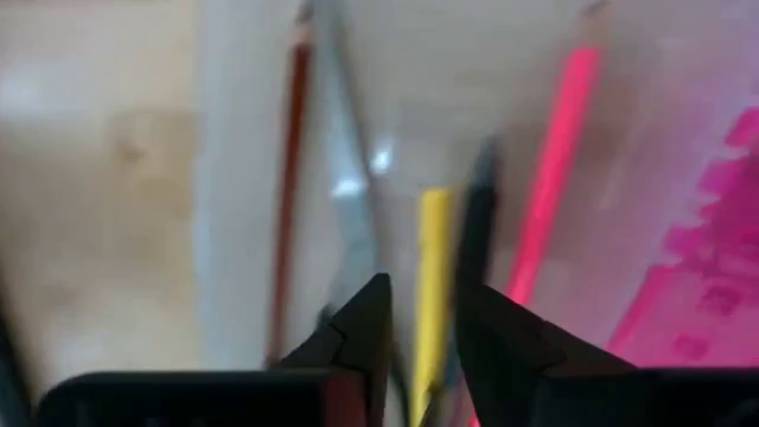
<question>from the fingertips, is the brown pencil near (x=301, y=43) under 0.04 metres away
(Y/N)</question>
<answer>N</answer>
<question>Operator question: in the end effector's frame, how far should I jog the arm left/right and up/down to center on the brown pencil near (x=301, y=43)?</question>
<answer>0.039 metres to the left / 0.067 metres up</answer>
